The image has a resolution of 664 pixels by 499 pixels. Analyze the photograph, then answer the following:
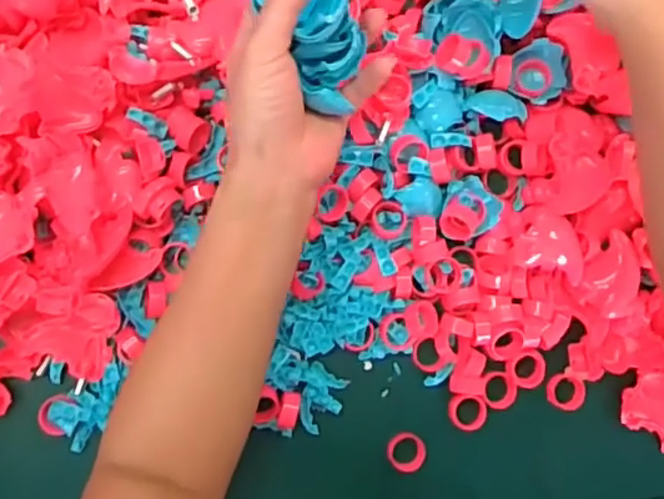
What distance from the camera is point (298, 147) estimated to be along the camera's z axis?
38.4 cm

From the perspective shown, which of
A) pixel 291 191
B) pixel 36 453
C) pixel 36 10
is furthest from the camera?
pixel 36 453

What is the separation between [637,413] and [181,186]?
0.378 metres

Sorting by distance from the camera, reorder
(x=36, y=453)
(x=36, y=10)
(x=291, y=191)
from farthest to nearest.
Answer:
(x=36, y=453) → (x=36, y=10) → (x=291, y=191)

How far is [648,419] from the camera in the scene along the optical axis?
53.0 cm

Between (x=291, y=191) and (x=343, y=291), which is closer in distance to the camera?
(x=291, y=191)

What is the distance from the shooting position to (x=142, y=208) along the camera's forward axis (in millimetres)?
455

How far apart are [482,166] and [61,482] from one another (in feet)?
1.224

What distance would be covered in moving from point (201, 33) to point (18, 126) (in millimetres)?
131

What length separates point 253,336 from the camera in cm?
40.5

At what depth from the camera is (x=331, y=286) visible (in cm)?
49.0

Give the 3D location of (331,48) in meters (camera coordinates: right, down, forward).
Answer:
(0.000, -0.113, 0.393)

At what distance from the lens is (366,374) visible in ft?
1.678

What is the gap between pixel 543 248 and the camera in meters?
0.512

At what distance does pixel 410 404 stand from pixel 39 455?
26.4 cm

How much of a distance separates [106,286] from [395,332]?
20.2 cm

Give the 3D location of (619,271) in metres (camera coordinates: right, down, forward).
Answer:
(0.212, 0.016, 0.517)

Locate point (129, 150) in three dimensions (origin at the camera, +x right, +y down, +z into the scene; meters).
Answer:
(-0.133, -0.065, 0.460)

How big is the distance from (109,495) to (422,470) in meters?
0.223

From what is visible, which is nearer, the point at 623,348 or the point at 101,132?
the point at 101,132

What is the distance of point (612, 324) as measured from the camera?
519 mm

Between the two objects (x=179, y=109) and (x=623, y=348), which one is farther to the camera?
(x=623, y=348)

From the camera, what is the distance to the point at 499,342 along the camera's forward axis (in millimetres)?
525
